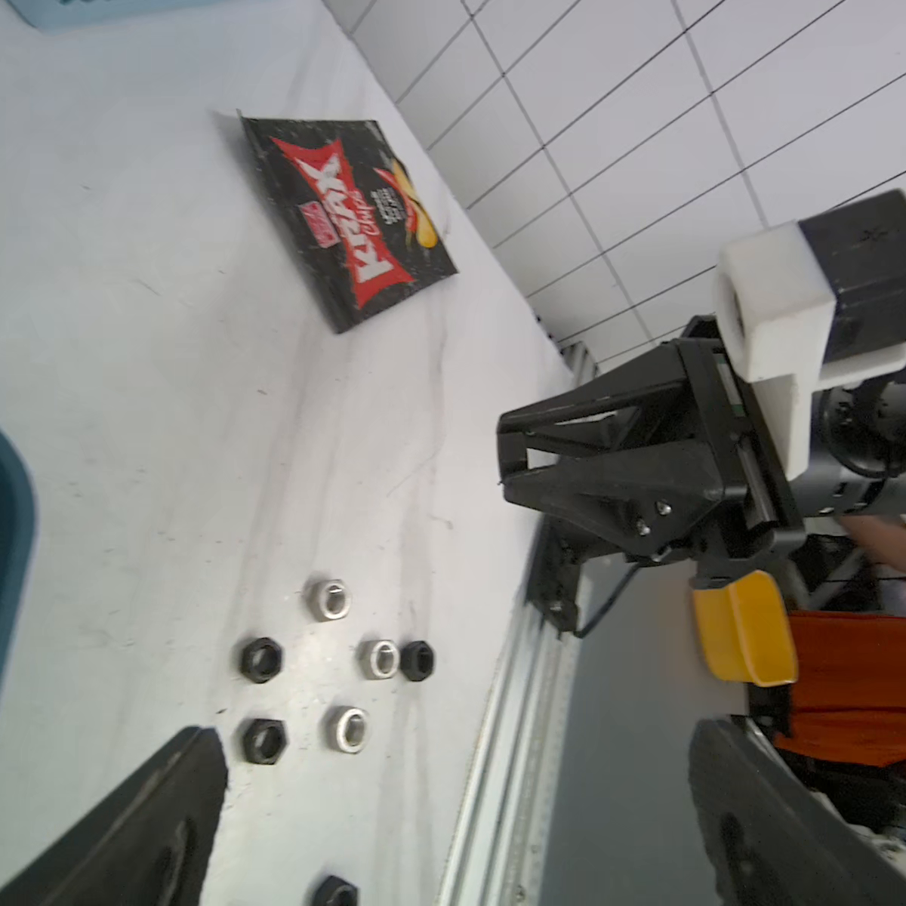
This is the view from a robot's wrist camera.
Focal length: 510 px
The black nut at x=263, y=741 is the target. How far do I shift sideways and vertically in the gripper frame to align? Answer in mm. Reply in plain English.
In the gripper frame, pointing the fingers straight at the black nut at x=263, y=741 calls for a shift of 99 mm to the left and 172 mm down.
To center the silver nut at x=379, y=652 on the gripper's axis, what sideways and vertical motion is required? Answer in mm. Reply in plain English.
Aligning the claw with the silver nut at x=379, y=652 in the end effector's frame takes 42 mm to the left and 185 mm down.
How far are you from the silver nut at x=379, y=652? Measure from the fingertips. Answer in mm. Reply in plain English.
The distance separating the silver nut at x=379, y=652 from the fingertips is 272 mm.
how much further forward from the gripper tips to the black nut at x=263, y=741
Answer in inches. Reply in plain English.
The remaining forward travel before the fingers are even with the black nut at x=263, y=741 is 4.8 in.
